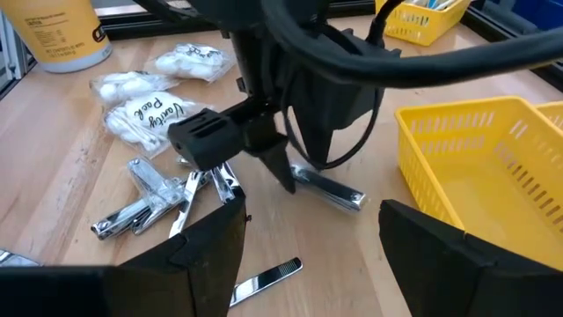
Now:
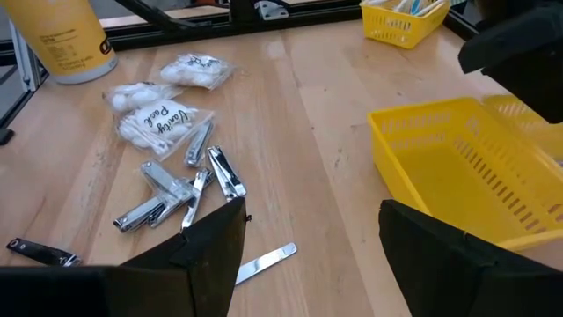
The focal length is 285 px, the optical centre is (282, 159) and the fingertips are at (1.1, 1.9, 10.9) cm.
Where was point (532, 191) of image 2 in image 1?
out of view
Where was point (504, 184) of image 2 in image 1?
[555, 202]
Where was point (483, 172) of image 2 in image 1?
[529, 186]
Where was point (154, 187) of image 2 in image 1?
[141, 188]
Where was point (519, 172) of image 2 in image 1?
out of view
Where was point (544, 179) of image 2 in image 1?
out of view
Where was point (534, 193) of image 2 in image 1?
out of view
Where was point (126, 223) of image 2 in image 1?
[105, 228]
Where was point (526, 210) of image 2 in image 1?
out of view
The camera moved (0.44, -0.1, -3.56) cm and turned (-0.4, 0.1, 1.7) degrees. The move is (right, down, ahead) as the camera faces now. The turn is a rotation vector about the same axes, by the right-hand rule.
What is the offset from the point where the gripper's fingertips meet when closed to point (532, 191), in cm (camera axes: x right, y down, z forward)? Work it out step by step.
In image 1: out of view, so can't triangulate
Depth by eye ~ 22.5 cm
Right of the camera ~ 20.0 cm
Down from the camera ~ 2.6 cm
Offset = (right, down, depth) - fingertips = (20.0, 2.6, 22.5) - (1.1, 1.9, 10.9) = (18.9, 0.7, 11.6) cm
Between the fingers? no
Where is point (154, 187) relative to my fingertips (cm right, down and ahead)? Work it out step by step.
In image 1: (141, 188)
Lens distortion: small
With the camera's turn undone = (141, 188) rotated by (0.4, -0.1, -1.7) degrees = (141, 190)
Disparity in x = 141 - 154 = -13 px
Pixels from centre = 141 - 282 = -141 px
Depth = (focal length * move right - pixels from centre * move ahead) / disparity = (285 * 0.44 - (-141) * (-3.56)) / (-13) = (125.4 - 501.96) / (-13) = -376.56 / (-13) = 29.0 cm
Right of the camera ~ -13.2 cm
Down from the camera ~ 2.9 cm
Offset = (right, down, depth) - fingertips = (-13.2, 2.9, 29.0) - (1.1, 1.9, 10.9) = (-14.3, 1.0, 18.1) cm
Between the fingers? no
